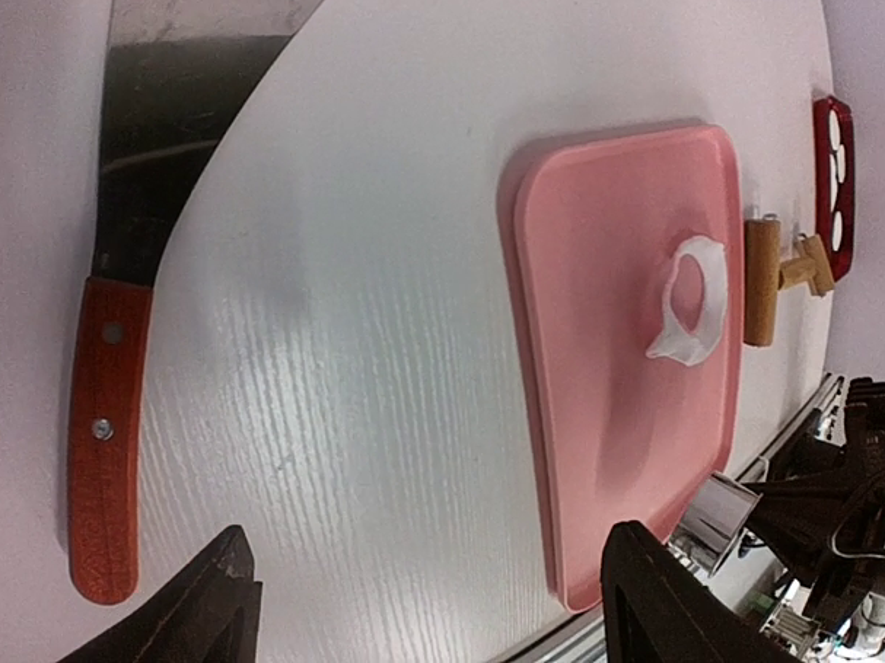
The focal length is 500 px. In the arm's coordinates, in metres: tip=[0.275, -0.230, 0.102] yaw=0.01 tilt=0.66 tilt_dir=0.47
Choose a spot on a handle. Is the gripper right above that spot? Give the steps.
Handle: pixel (115, 306)
Spot straight below the gripper: (280, 406)
Gap right in the picture ≈ -0.055 m
Gap up in the picture ≈ 0.045 m
Picture right, in the arm's axes = (cos(yaw), sin(yaw)) = (cos(0.01), sin(0.01)) = (1.000, 0.010)
Picture up, in the arm's axes = (-sin(yaw), cos(yaw)) = (-0.010, 1.000)
Move = gap right × picture right + gap up × picture up = -0.055 × (1.000, 0.010) + 0.045 × (-0.010, 1.000) = (-0.055, 0.044) m
Goal = tip + move = (0.275, -0.230) + (-0.055, 0.044) = (0.220, -0.186) m
Length of the move = √((-0.055)² + 0.044²) = 0.070 m
Lined up (within 0.02 m)? 0.070 ≥ 0.02, so no
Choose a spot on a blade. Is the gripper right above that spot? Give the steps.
Blade: pixel (200, 29)
Spot straight below the gripper: (280, 406)
Gap right in the picture ≈ -0.027 m
Gap up in the picture ≈ 0.135 m
Picture right, in the arm's axes = (cos(yaw), sin(yaw)) = (cos(0.01), sin(0.01)) = (1.000, 0.010)
Picture up, in the arm's axes = (-sin(yaw), cos(yaw)) = (-0.010, 1.000)
Move = gap right × picture right + gap up × picture up = -0.027 × (1.000, 0.010) + 0.135 × (-0.010, 1.000) = (-0.028, 0.135) m
Goal = tip + move = (0.275, -0.230) + (-0.028, 0.135) = (0.247, -0.095) m
Length of the move = √((-0.028)² + 0.135²) = 0.138 m
Lined up (within 0.02 m)? 0.138 ≥ 0.02, so no
